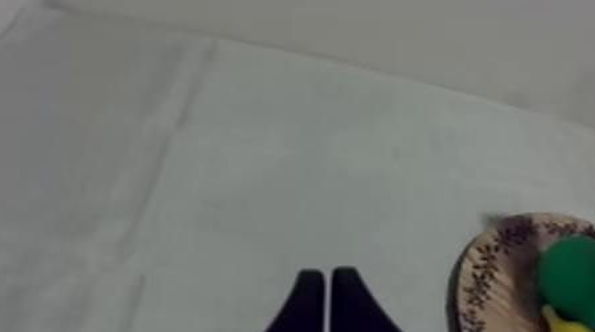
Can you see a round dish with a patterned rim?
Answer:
Yes, at the right edge.
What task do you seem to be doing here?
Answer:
I seem to be moving objects onto or off a plate, though the photo doesn't show which.
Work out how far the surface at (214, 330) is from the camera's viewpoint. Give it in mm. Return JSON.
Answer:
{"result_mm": 317}
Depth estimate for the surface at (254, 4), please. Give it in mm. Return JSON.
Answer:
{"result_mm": 639}
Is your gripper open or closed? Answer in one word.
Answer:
Closed
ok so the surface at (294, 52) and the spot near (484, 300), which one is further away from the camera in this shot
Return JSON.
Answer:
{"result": "surface at (294, 52)"}
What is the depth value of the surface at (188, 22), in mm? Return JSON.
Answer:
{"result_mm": 651}
